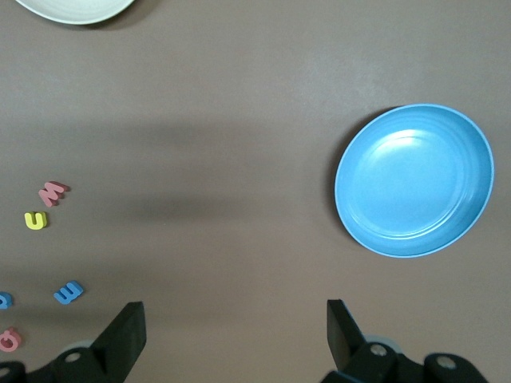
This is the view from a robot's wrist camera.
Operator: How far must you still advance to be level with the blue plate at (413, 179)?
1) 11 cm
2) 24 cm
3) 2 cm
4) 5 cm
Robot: 2
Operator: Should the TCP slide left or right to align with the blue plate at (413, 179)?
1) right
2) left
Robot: 1
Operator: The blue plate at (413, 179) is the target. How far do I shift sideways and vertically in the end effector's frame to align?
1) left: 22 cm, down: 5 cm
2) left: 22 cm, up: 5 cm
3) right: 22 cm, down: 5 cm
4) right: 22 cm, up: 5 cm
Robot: 4
